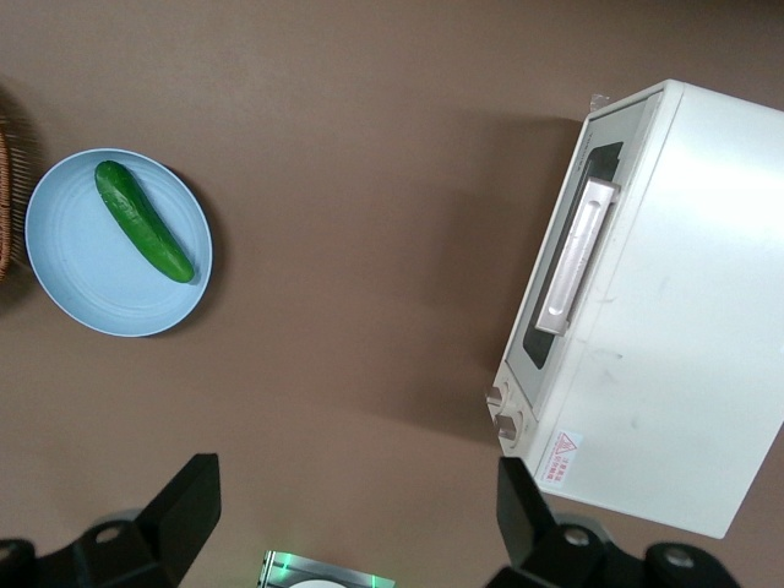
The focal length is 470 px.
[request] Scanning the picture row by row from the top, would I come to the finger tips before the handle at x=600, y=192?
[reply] No.
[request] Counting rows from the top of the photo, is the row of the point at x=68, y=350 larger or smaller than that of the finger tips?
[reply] Smaller.
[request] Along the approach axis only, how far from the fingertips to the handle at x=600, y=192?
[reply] 24.2 cm.
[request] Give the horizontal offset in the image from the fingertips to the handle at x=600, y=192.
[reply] 17.3 cm right.
